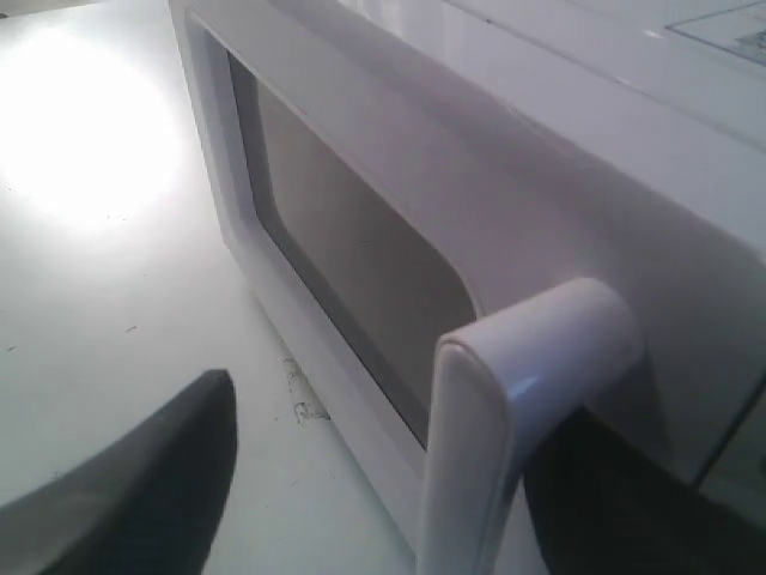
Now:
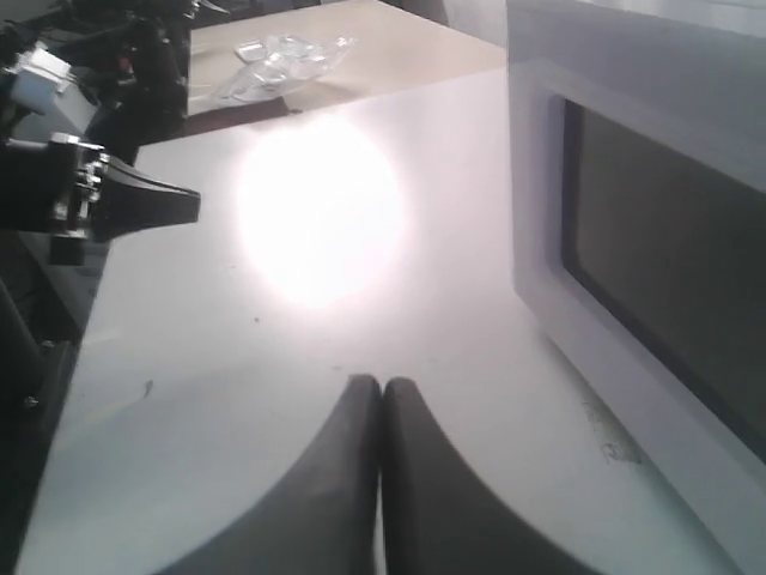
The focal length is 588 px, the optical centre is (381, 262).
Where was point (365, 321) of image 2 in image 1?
[55, 292]
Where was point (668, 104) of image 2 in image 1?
[278, 59]
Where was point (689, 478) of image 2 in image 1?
[356, 435]
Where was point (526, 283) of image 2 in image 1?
[229, 238]
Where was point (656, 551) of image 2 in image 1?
[329, 510]
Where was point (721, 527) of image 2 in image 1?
[379, 481]
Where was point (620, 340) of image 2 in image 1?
[301, 301]
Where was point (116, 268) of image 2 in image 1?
out of view
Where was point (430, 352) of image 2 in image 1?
[128, 323]
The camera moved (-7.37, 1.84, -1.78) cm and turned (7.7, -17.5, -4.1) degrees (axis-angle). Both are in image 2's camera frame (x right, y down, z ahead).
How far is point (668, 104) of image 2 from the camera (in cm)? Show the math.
Match in image 1: (278, 59)
Lens distortion: small
Without the rotation = (278, 59) rotated by (-7.7, 17.5, 4.1) degrees = (471, 145)
Disparity in x = 471 - 668 = -197 px
Pixels from centre = 471 - 381 = 90 px
Depth = (focal length · move right - pixels from centre · move ahead) / disparity = (588 · (-7.37) - 90 · (-1.78)) / (-197) = (-4333.56 - (-160.2)) / (-197) = -4173.36 / (-197) = 21.2 cm
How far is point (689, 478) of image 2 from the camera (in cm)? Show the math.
Match in image 1: (356, 435)
Lens distortion: small
Without the rotation = (356, 435) rotated by (-7.7, 17.5, 4.1) degrees = (526, 537)
Disparity in x = 526 - 689 = -163 px
Pixels from centre = 526 - 381 = 145 px
Depth = (focal length · move right - pixels from centre · move ahead) / disparity = (588 · (-7.37) - 145 · (-1.78)) / (-163) = (-4333.56 - (-258.1)) / (-163) = -4075.46 / (-163) = 25.0 cm
